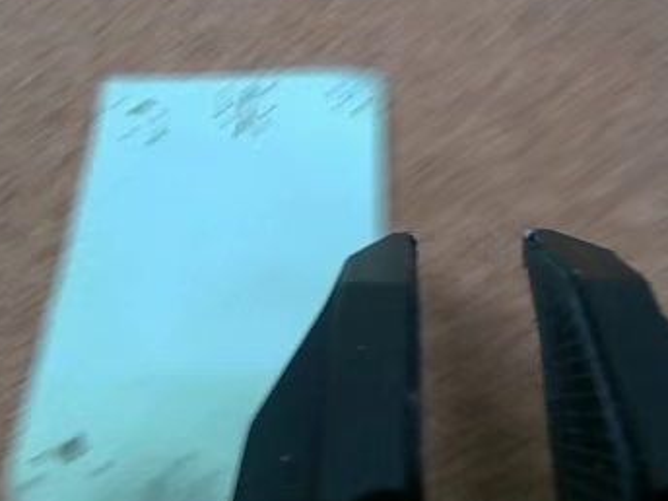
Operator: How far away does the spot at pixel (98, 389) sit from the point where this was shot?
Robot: 11.2cm
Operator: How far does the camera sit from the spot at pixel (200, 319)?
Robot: 11.5cm
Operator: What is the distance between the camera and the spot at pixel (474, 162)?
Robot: 12.6cm
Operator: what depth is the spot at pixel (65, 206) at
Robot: 12.7cm
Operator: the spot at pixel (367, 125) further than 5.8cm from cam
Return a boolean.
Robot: True
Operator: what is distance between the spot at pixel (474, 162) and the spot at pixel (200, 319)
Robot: 5.1cm
